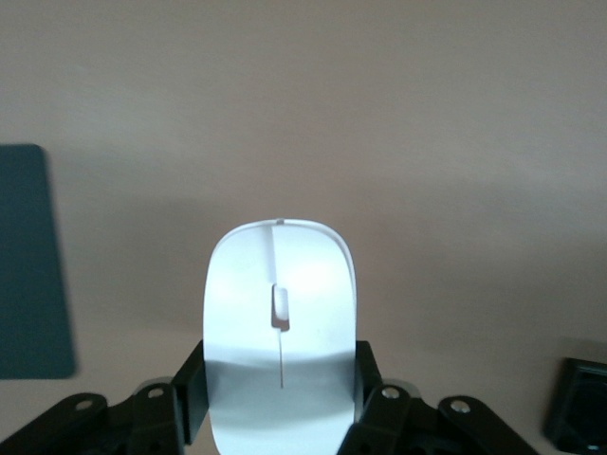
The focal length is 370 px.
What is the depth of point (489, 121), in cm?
28.8
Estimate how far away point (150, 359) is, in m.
0.326
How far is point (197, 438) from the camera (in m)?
0.339
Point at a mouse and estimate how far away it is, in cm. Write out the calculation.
Location: (279, 308)
Opposite edges: (203, 336), (355, 336)
Size in the image = 355 - 203 = 152 px
Actual size ≈ 5.8 cm
Depth = focal length · actual size / size in the image = 370 · 5.8 / 152 = 14.1 cm
